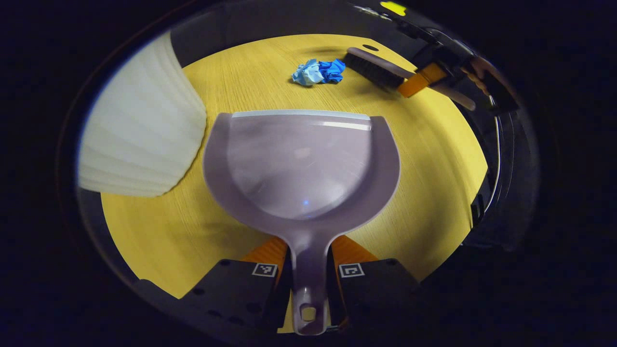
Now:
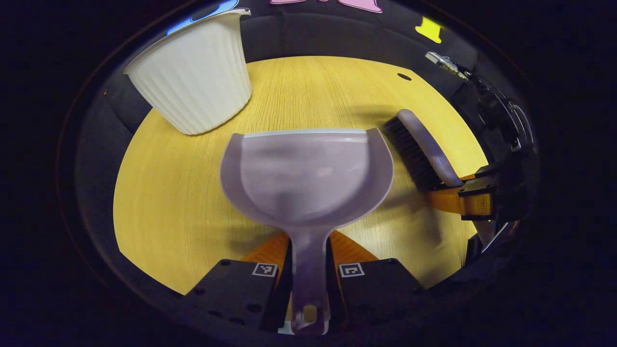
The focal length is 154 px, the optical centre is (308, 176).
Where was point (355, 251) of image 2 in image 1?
on the gripper
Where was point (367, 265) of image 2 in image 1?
on the gripper
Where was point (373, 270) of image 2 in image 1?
on the gripper
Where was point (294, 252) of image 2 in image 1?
on the gripper
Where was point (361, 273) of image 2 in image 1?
on the gripper
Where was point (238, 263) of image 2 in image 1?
on the gripper
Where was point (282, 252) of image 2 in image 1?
on the gripper
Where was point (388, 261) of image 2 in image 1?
on the gripper
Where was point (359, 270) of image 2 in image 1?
on the gripper
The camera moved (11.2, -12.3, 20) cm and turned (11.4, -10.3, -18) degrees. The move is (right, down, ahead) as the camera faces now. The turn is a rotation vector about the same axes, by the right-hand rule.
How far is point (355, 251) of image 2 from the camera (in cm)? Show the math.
Match in image 1: it moves with the camera, so can't triangulate
Estimated depth ~ 9.2 cm
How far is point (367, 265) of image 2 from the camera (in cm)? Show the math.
Match in image 1: it moves with the camera, so can't triangulate
Estimated depth ~ 6.9 cm
